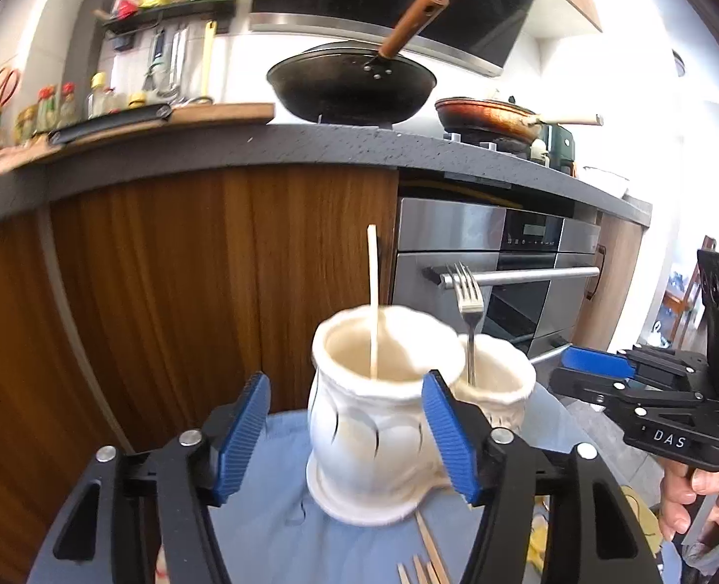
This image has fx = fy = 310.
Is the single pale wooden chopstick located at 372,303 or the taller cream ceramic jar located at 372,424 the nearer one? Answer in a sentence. Out of the single pale wooden chopstick located at 372,303 and the taller cream ceramic jar located at 372,424, closest to the camera is the taller cream ceramic jar.
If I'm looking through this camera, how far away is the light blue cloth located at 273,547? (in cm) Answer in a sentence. The light blue cloth located at 273,547 lies at roughly 15.8 cm from the camera.
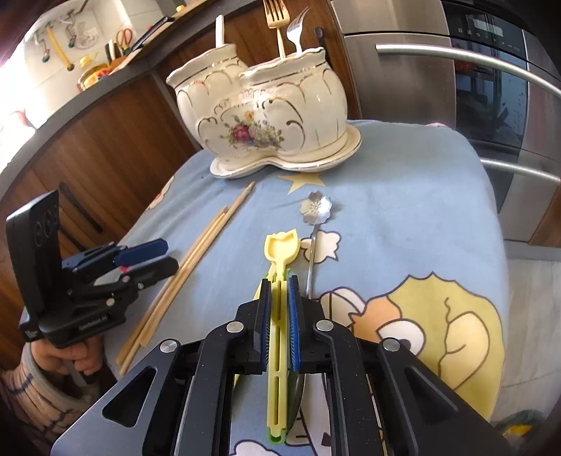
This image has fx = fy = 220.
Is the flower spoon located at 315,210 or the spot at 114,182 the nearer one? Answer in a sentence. Out of the flower spoon located at 315,210 and the spot at 114,182, closest to the camera is the flower spoon located at 315,210.
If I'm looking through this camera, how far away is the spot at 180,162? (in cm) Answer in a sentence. The spot at 180,162 lies at roughly 55.3 cm from the camera.
